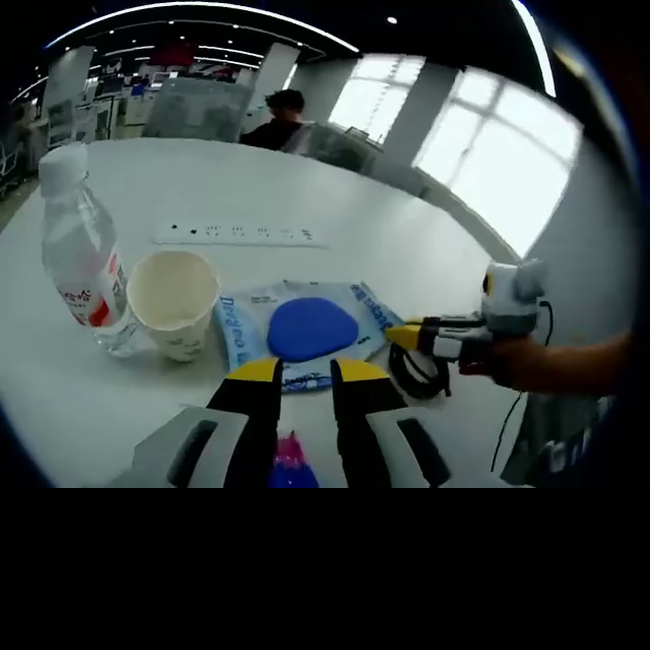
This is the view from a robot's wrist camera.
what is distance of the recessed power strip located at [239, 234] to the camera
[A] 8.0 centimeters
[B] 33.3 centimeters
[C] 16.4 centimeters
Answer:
B
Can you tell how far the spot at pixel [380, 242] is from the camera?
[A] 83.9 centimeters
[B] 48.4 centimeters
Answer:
B
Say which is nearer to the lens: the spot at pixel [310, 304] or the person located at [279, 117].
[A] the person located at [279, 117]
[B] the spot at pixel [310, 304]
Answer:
B
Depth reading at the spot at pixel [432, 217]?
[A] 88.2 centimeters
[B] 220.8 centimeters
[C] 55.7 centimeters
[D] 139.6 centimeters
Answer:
A
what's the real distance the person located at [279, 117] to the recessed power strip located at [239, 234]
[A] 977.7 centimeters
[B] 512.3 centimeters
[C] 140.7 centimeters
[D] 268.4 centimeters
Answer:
C
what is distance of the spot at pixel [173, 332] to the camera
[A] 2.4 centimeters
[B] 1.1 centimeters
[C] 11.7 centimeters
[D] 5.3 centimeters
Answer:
C
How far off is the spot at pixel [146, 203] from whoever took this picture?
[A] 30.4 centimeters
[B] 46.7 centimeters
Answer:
A
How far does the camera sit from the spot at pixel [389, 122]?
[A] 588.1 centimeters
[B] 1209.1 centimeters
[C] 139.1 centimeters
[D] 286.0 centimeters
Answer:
D
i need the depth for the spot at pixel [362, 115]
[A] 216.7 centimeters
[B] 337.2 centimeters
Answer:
B
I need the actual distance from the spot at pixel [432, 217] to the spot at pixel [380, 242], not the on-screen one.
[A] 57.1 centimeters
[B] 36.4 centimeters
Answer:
A
